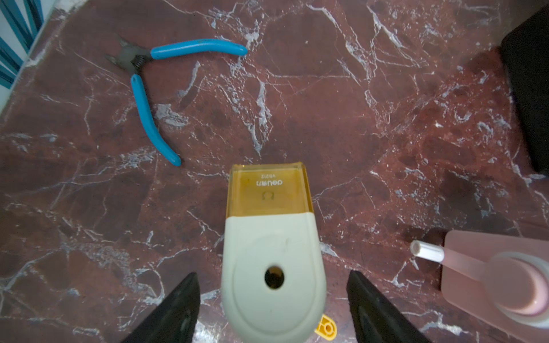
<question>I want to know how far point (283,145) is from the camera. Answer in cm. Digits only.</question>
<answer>17.7</answer>
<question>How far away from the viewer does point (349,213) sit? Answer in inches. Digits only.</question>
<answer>6.7</answer>
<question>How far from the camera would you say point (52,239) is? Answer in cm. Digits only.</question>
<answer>15.4</answer>
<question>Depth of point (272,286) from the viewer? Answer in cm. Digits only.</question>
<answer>8.6</answer>
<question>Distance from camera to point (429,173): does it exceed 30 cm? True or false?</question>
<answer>False.</answer>
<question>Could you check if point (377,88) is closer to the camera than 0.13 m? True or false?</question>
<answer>False.</answer>
